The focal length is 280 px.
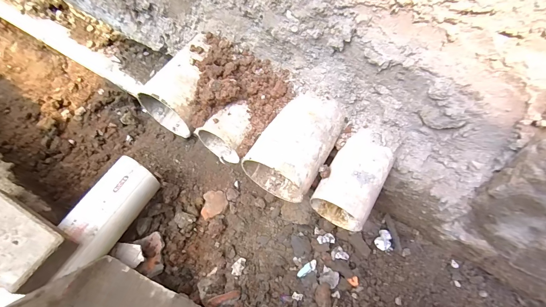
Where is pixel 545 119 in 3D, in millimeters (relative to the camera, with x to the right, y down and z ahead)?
(356, -45, 365)

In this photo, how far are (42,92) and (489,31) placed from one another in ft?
4.220

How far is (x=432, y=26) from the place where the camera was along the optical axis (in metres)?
0.352

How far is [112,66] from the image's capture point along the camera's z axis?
89.2cm

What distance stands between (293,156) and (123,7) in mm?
512

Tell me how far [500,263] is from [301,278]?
37.5cm

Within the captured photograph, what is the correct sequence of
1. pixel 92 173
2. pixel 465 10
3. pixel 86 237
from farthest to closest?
pixel 92 173 > pixel 86 237 > pixel 465 10

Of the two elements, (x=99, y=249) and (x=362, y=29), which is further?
(x=99, y=249)

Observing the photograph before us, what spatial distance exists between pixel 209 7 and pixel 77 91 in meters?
0.715

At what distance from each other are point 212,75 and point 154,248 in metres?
0.468

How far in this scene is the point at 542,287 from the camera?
0.501 m

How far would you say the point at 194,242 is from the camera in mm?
741

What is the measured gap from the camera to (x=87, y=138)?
2.935ft

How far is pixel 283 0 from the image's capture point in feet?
1.389

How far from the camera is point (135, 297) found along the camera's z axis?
55.4 cm

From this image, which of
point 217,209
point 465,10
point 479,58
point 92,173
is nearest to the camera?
point 465,10

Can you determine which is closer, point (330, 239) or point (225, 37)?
point (225, 37)

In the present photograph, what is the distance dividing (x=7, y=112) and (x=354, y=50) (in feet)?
3.898

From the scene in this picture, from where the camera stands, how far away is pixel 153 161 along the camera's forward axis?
824mm

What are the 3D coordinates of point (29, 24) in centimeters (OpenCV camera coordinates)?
(-88.2, -46.9, 101.3)

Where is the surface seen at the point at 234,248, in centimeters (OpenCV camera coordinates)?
(-9.1, 22.4, 65.9)

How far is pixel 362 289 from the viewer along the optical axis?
0.554 metres
